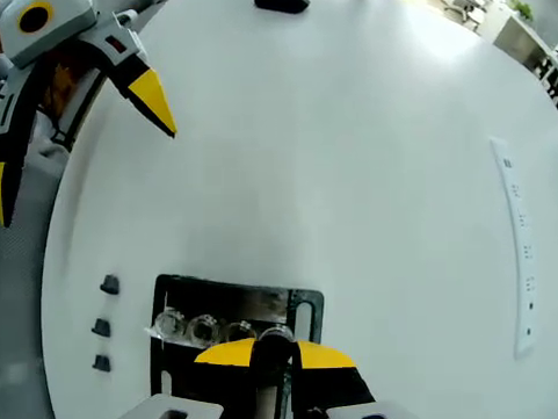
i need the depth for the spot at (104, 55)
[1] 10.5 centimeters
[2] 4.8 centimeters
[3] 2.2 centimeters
1

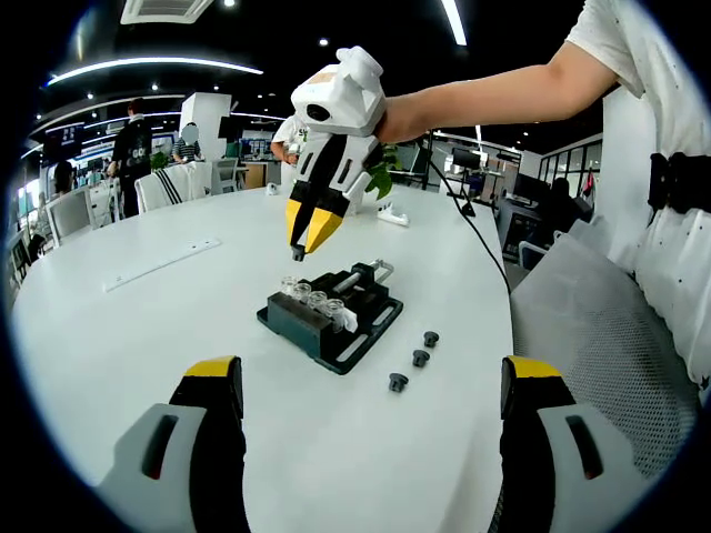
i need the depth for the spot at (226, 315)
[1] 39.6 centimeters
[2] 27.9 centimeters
2

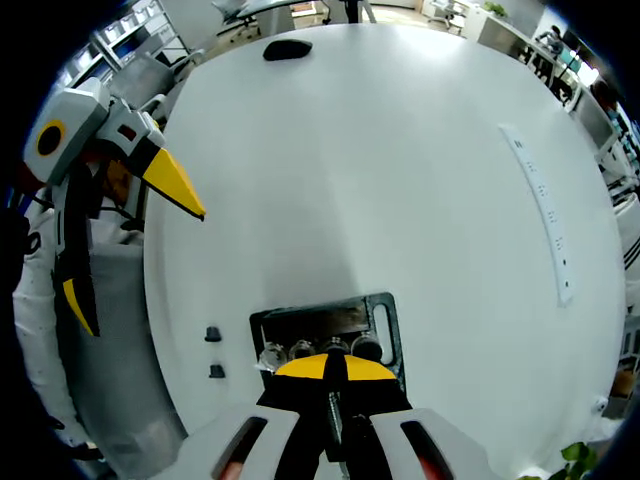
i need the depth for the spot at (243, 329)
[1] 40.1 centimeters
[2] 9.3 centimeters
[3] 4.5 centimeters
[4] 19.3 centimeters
4

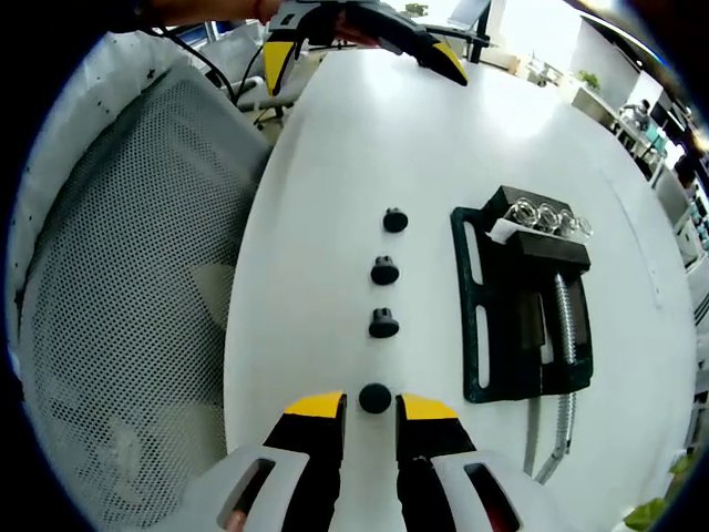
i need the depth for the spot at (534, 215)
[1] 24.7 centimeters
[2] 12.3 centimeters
2

